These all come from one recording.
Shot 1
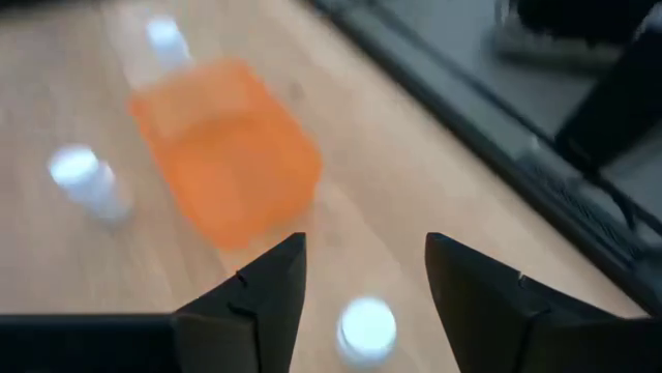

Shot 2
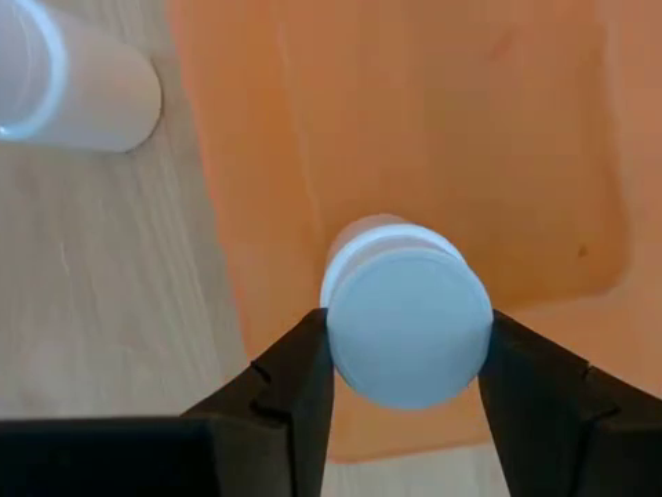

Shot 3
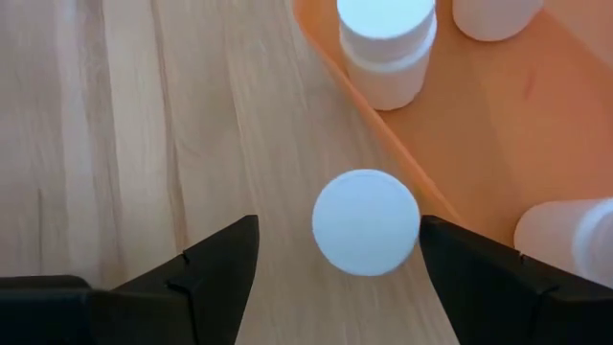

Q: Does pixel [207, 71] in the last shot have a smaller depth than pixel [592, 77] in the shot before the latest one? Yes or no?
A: no
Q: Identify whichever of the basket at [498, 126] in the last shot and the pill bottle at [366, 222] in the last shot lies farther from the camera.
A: the basket
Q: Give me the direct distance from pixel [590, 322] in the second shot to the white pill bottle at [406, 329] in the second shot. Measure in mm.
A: roughly 104 millimetres
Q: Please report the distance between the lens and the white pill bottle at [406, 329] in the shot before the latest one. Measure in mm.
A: roughly 92 millimetres
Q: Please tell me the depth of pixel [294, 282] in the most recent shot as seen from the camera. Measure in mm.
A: roughly 175 millimetres
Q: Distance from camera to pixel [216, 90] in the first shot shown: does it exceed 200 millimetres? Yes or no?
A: yes
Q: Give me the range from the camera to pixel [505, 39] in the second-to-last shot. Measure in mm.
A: roughly 147 millimetres
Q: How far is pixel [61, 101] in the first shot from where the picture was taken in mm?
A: roughly 411 millimetres
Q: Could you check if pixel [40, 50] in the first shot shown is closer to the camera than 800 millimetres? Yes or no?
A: yes
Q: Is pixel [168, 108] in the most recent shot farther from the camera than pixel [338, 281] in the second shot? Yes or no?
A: yes
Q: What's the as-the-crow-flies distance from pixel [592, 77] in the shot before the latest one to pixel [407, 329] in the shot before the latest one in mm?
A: roughly 117 millimetres
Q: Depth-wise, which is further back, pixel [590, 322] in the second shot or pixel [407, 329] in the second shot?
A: pixel [590, 322] in the second shot
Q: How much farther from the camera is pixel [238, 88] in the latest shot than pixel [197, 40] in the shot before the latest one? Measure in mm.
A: 37 millimetres
